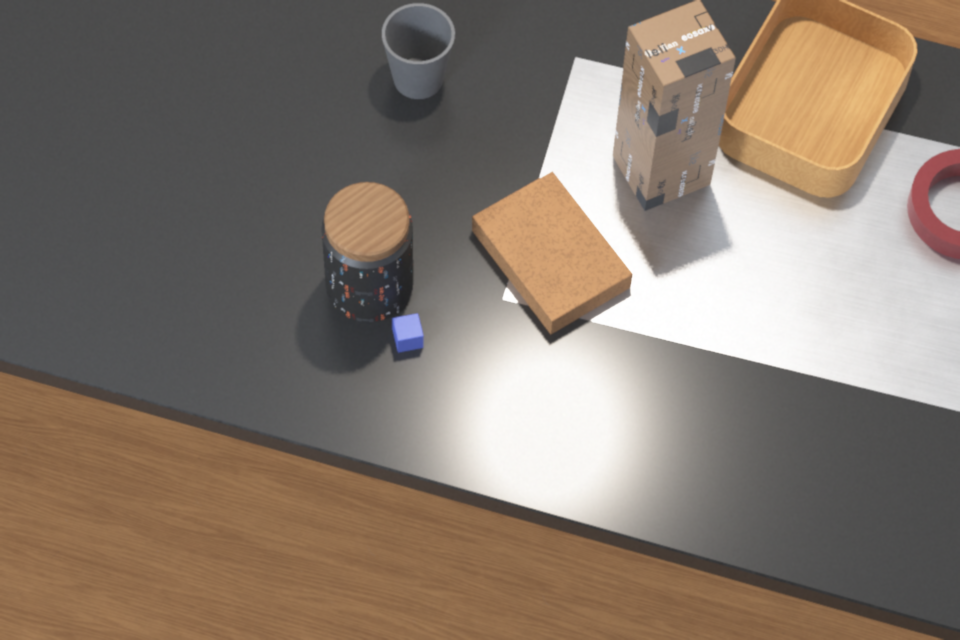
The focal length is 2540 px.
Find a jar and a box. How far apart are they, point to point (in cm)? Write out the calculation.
Jar: at (368, 252), depth ≈ 221.9 cm
Box: at (672, 104), depth ≈ 223.4 cm
Gap across the image ≈ 29.7 cm
Depth gap = 223.4 - 221.9 = 1.5 cm
Straight-line distance = sqrt(gap across the image^2 + depth gap^2) = sqrt(29.7^2 + 1.5^2) = 29.7 cm
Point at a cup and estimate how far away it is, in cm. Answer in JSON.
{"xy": [418, 48], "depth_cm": 245.1}
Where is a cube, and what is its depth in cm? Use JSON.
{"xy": [408, 332], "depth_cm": 230.0}
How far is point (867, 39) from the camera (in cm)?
247.4
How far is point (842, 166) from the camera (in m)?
2.359
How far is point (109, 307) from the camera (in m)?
2.333
